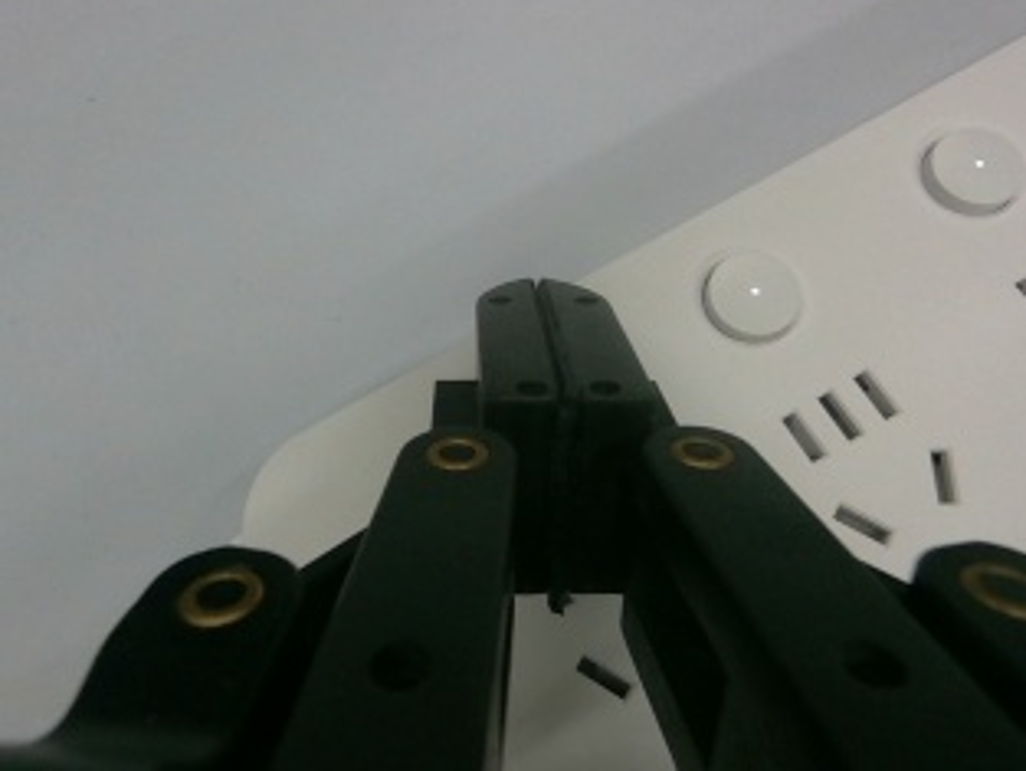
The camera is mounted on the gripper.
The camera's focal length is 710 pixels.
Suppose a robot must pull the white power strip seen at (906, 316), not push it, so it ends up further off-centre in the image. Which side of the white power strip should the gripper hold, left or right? right
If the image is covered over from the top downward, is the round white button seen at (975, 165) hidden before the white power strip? yes
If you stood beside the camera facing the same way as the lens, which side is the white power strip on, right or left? right
